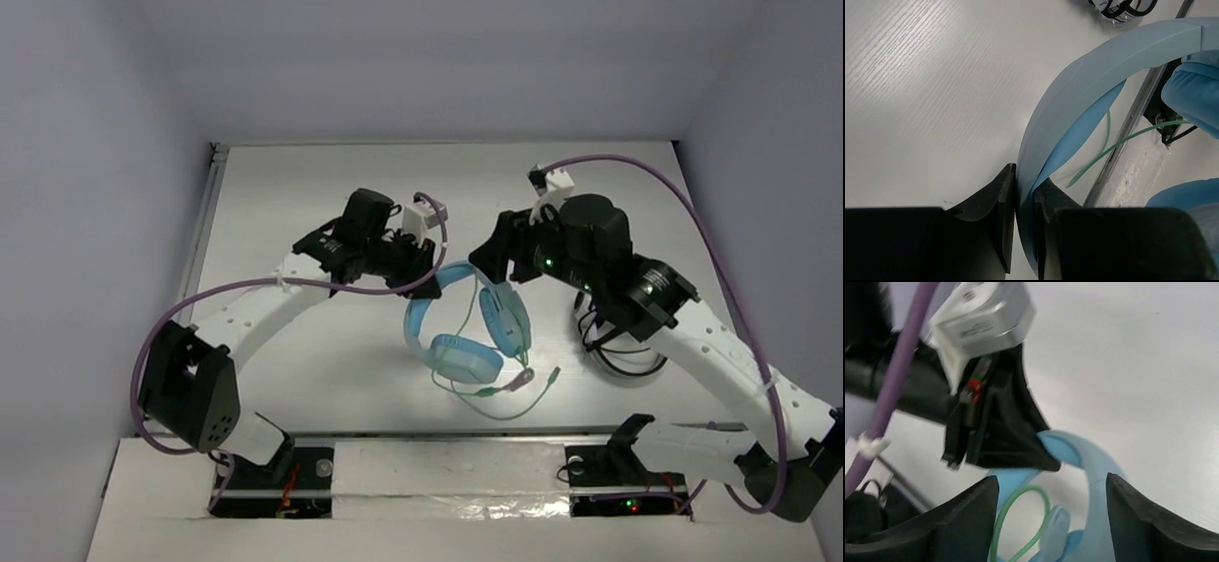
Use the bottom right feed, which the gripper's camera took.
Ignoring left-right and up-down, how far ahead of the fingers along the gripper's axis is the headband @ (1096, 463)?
Approximately 3.5 cm.
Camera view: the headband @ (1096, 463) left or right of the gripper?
Right.
